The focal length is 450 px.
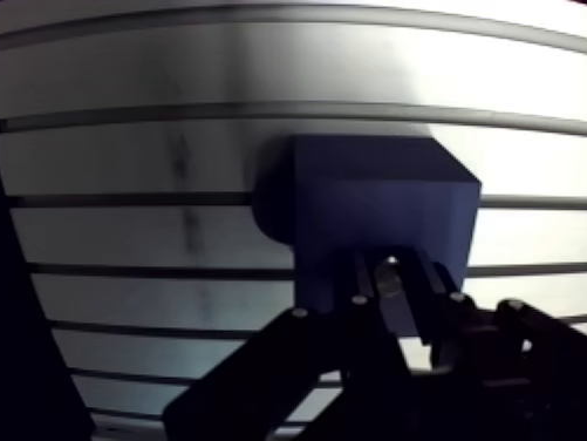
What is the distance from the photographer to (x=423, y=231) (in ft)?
0.576

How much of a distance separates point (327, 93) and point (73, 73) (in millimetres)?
137

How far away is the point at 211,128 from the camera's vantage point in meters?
0.228

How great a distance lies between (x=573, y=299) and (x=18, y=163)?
390 millimetres

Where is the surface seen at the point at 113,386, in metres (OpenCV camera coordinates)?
(-0.146, 0.133, 0.324)

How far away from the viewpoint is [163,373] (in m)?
0.313

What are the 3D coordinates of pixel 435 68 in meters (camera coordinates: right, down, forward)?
(0.072, -0.078, 0.213)

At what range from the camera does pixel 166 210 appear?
0.251 m

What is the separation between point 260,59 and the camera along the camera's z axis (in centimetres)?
21.2

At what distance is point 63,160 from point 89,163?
17 mm

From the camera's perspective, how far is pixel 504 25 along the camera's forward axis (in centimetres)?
20.6

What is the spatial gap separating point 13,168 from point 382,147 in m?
0.216

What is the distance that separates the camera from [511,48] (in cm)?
20.5

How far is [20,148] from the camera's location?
23.1cm

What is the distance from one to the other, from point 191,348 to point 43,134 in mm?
173

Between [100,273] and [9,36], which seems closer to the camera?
[9,36]

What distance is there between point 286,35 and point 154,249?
0.145 m

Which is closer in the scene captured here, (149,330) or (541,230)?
(541,230)

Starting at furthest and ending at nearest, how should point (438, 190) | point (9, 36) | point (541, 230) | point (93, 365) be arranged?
point (93, 365) > point (541, 230) > point (9, 36) > point (438, 190)

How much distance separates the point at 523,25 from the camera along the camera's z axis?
19.9 centimetres

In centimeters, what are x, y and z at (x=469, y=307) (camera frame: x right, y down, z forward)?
(5.4, 2.7, 12.9)

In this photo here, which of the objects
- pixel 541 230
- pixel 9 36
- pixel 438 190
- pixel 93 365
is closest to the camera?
pixel 438 190
